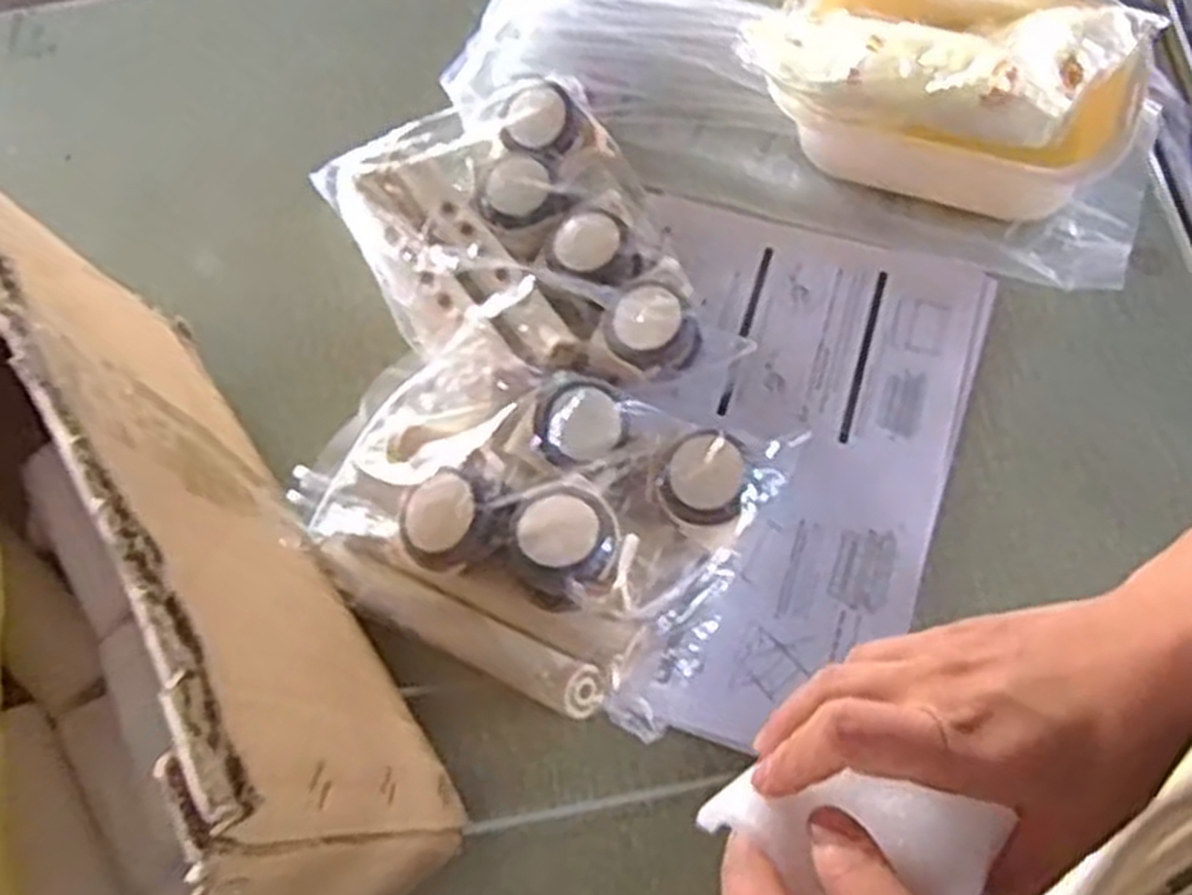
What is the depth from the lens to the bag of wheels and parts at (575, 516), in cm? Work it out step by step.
Edge pixels: (329, 447), (715, 632)
True size across the line of sight ≈ 22.0 cm
Apparent size = √((715 - 329)² + (632 - 447)²) = 428 px
Focal length ≈ 1070 px
Depth = focal length · true size / apparent size = 1070 · 22.0 / 428 = 55.0 cm
